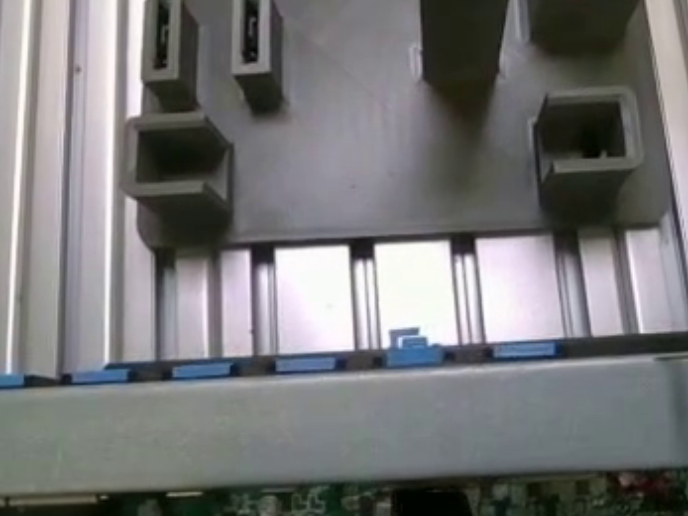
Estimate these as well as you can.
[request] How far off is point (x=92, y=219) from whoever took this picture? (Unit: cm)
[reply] 32.4 cm
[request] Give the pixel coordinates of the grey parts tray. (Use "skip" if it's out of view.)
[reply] (x=371, y=155)
